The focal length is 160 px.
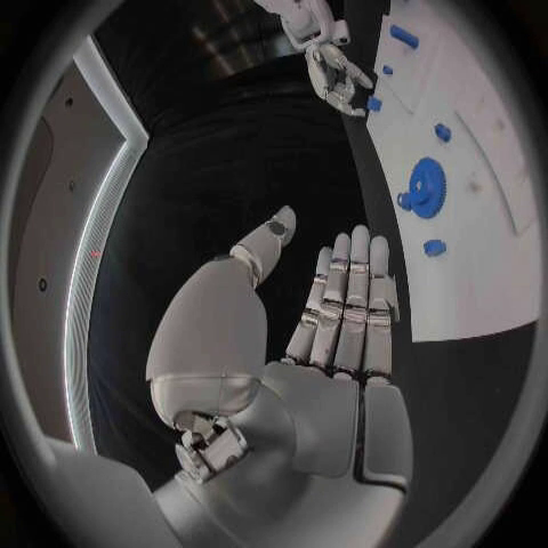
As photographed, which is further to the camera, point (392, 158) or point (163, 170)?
point (163, 170)

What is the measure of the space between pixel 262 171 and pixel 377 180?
58.2 cm

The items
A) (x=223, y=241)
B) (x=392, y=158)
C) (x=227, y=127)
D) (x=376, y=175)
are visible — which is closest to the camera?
(x=392, y=158)

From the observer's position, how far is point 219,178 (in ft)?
2.42

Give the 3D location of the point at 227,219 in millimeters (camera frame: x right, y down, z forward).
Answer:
(-218, -195, 662)

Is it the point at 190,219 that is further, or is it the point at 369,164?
the point at 190,219

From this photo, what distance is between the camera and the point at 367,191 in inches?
13.73

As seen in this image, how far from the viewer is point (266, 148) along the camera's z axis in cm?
76.2

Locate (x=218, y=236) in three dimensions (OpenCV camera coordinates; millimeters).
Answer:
(-250, -129, 640)

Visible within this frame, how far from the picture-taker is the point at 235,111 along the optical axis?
92.5 centimetres

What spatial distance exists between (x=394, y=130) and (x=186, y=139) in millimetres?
1301

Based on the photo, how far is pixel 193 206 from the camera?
0.70 meters

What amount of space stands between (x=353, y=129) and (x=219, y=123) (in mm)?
991

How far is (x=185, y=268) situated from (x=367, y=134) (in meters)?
0.74

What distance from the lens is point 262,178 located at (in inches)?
27.86

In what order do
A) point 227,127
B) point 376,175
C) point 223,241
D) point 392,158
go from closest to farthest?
point 392,158 → point 376,175 → point 223,241 → point 227,127

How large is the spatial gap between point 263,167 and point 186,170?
501mm

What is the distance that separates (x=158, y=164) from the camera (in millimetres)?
858

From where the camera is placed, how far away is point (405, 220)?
18.9 centimetres

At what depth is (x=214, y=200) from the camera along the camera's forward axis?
701 millimetres

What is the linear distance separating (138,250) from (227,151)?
2.246ft

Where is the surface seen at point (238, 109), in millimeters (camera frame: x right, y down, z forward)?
(-300, -1038, 931)
